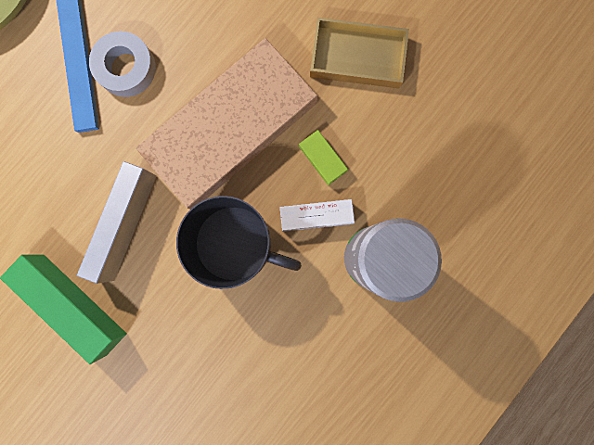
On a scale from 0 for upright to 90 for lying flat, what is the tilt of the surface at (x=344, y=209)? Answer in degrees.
90

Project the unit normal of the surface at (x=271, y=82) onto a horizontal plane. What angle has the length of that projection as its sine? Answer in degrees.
0

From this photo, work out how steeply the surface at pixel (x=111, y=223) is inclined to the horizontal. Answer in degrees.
0

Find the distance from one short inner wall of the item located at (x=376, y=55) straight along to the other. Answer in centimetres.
9.1

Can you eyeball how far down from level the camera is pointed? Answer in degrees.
86

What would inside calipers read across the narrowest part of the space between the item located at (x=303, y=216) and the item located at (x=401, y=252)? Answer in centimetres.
0.9

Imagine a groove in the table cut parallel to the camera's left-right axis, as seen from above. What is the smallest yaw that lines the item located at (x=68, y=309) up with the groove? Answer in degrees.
43

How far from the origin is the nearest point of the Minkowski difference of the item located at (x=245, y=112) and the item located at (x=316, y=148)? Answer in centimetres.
2.2

